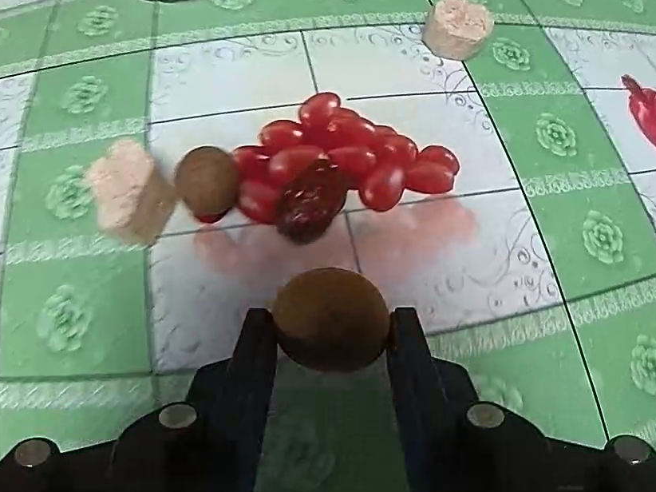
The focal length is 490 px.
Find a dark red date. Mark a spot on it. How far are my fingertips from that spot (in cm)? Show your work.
Where the fingertips would meet: at (329, 324), depth ~ 13.1 cm
Dark red date: at (308, 196), depth ~ 15.4 cm
Ahead = object depth - fingertip depth = 15.4 - 13.1 = 2.3 cm
Right of the fingertips ~ -0.7 cm
Down from the fingertips ~ -3.5 cm
Distance = sqrt(ahead**2 + right**2 + down**2) = sqrt(2.3**2 + (-0.7)**2 + (-3.5)**2) = 4.2 cm
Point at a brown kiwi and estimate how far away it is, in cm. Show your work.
Position in the image: (331, 318)
Opposite edges: (274, 319), (389, 319)
Apparent span = 389 - 274 = 115 px
True span ~ 2.7 cm
Depth = focal length * true span / apparent span = 490 * 2.7 / 115 = 11.5 cm
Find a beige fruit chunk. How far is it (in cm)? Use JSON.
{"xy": [131, 190], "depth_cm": 14.7}
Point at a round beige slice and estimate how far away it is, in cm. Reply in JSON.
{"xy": [456, 24], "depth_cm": 19.9}
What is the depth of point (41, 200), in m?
0.163
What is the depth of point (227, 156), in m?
0.157
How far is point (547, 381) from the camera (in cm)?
14.0
